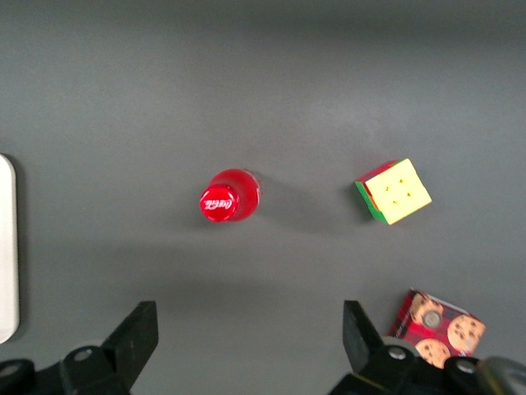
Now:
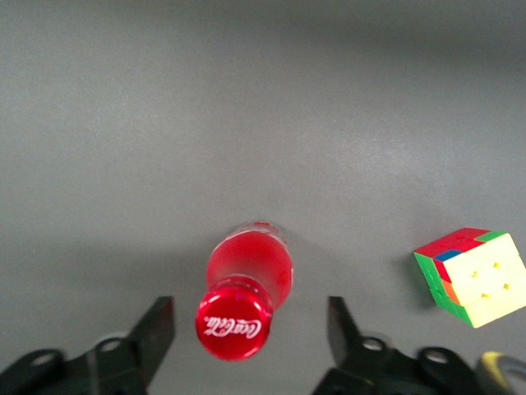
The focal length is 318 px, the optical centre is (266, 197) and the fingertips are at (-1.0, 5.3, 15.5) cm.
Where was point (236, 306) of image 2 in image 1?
[219, 194]
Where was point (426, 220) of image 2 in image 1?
[362, 158]
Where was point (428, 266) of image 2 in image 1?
[362, 189]
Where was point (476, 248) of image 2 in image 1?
[387, 171]
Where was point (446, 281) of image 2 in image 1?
[370, 196]
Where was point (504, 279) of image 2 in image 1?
[407, 190]
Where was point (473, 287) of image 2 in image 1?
[387, 197]
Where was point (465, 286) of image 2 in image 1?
[381, 197]
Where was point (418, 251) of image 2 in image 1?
[357, 180]
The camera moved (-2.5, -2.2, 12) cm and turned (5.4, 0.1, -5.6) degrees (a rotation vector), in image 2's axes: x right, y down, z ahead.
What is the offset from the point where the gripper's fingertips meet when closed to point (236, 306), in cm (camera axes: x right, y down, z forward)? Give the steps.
In image 1: (219, 194)
Lens distortion: small
With the camera's turn undone = (219, 194) rotated by (-5.4, -0.1, 5.6) degrees = (217, 219)
Disparity in y = 219 - 306 = -87 px
Pixels from centre = 219 - 197 = 22 px
Depth = (focal length × move down - pixels from centre × move ahead) / disparity = (318 × (-2.2) - 22 × 12) / (-87) = (-699.6 - 264) / (-87) = -963.6 / (-87) = 11.1 cm
Right of the camera = (x - centre x) × depth / focal length = (236 - 266) × 11.1 / 318 = -1.0 cm
Down from the camera = (y - centre y) × depth / focal length = (306 - 197) × 11.1 / 318 = 3.8 cm
Offset = (right, down, depth) - fingertips = (-1.0, 3.8, 11.1) - (-1.0, 5.3, 15.5) = (0.0, -1.5, -4.4) cm
Is that point where the fingertips would close? no
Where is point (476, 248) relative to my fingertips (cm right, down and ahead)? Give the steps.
In image 1: (387, 171)
Lens distortion: small
With the camera's turn undone = (387, 171) rotated by (-5.4, -0.1, 5.6) degrees = (387, 213)
Disparity in x = 387 - 476 = -89 px
Pixels from centre = 387 - 266 = 121 px
Depth = (focal length × move right - pixels from centre × move ahead) / disparity = (318 × (-2.5) - 121 × 12) / (-89) = (-795 - 1452) / (-89) = -2247 / (-89) = 25.2 cm
Right of the camera ≈ 16.8 cm
Down from the camera ≈ 4.1 cm
Offset = (right, down, depth) - fingertips = (16.8, 4.1, 25.2) - (-1.0, 5.3, 15.5) = (17.8, -1.2, 9.7) cm
Is that point where the fingertips would close? no
